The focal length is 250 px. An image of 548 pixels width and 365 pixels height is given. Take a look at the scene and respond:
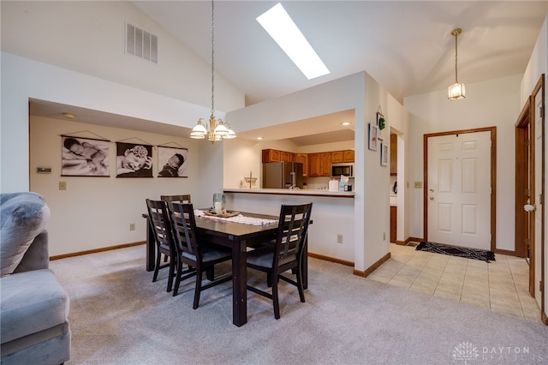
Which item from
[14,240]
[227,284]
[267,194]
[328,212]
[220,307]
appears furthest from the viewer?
[267,194]

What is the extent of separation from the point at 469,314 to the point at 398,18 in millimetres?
3381

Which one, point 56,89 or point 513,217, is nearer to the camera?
point 56,89

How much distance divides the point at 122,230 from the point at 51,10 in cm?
318

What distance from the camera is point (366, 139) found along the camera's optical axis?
3.04m

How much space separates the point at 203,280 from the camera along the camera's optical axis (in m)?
2.95

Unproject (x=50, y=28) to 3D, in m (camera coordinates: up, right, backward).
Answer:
(1.86, -2.71, -3.04)

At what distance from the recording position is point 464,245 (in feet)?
14.2

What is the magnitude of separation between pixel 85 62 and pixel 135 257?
2759mm

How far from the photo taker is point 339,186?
3.56m

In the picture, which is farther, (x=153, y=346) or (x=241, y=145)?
(x=241, y=145)

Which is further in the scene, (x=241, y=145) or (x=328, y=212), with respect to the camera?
(x=241, y=145)

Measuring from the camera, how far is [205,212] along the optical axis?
3246mm

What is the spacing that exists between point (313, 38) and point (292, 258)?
330 cm

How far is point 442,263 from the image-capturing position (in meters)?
3.51

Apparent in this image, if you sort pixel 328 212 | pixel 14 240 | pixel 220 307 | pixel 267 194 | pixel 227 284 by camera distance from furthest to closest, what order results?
1. pixel 267 194
2. pixel 328 212
3. pixel 227 284
4. pixel 220 307
5. pixel 14 240

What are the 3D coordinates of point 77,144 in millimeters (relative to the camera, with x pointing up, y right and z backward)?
(581, -2997, -3826)

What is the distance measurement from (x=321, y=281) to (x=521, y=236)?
11.0 ft

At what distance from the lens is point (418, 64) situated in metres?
3.91

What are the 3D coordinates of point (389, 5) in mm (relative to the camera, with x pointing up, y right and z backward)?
(2157, 1405, -3061)

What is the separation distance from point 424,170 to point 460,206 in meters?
0.84

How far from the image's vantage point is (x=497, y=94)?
3.98 m

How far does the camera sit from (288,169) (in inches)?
231
